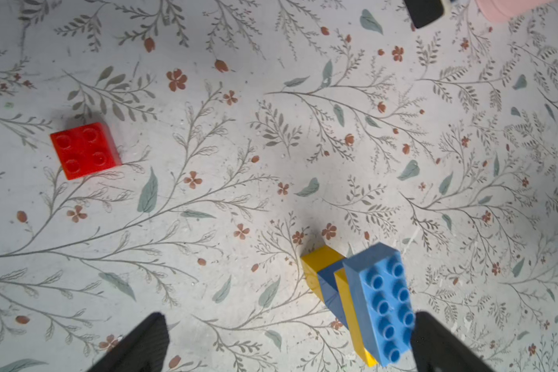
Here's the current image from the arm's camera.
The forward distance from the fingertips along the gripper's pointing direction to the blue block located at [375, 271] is 6 cm.
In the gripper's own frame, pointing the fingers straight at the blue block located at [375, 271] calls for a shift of 5 cm to the right and 3 cm down.
